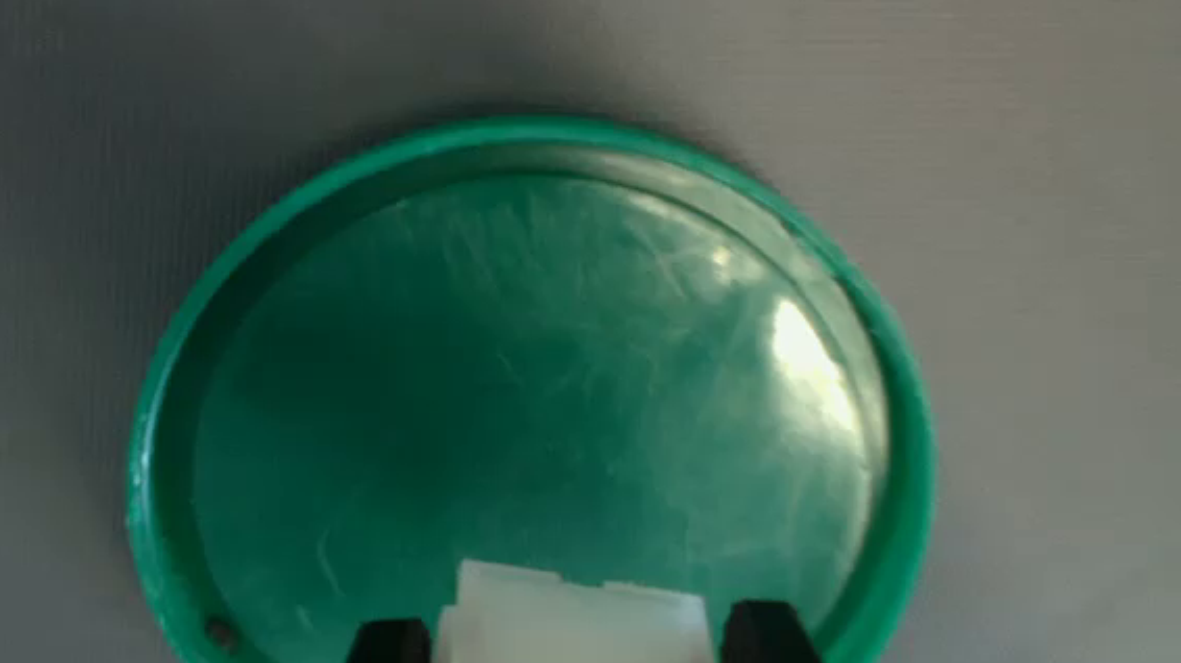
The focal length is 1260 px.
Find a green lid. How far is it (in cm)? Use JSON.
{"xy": [535, 238], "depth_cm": 13.6}
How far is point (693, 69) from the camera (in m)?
0.131
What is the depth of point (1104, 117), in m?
0.135
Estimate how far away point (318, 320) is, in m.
0.138
